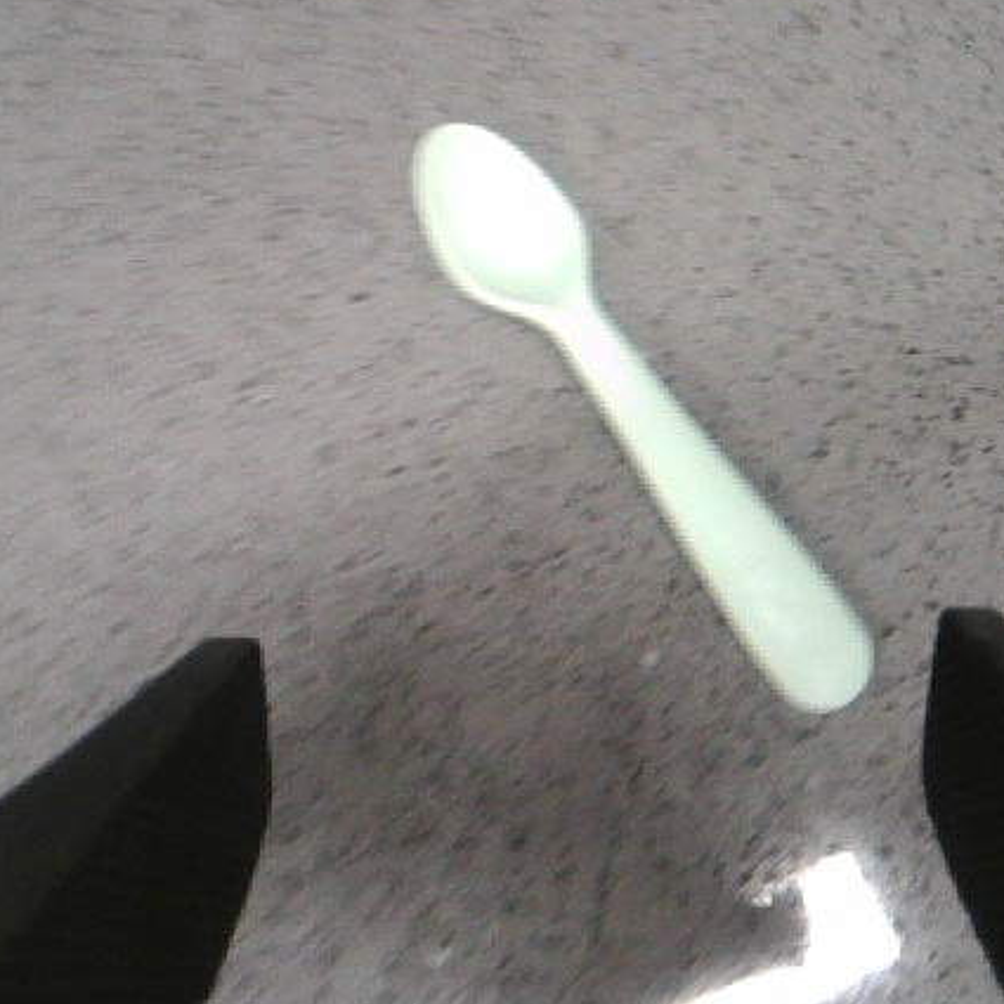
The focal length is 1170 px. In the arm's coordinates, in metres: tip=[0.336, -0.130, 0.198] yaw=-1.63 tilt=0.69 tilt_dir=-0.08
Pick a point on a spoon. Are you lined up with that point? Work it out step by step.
Spoon: pixel (506, 232)
Where the gripper would land if lowered vertically: (568, 739)
Gap right in the picture ≈ -0.016 m
Gap up in the picture ≈ 0.114 m
Picture right, in the arm's axes = (cos(yaw), sin(yaw)) = (cos(-1.63), sin(-1.63)) = (-0.059, -0.998)
Picture up, in the arm's axes = (-sin(yaw), cos(yaw)) = (0.998, -0.059)
Move = gap right * picture right + gap up * picture up = -0.016 * (-0.059, -0.998) + 0.114 * (0.998, -0.059) = (0.115, 0.009) m
Goal = tip + move = (0.336, -0.130) + (0.115, 0.009) = (0.451, -0.121) m
Distance to move = sqrt(0.115^2 + 0.009^2) = 0.115 m
Lined up (within 0.02 m)? 0.115 >= 0.02, so no
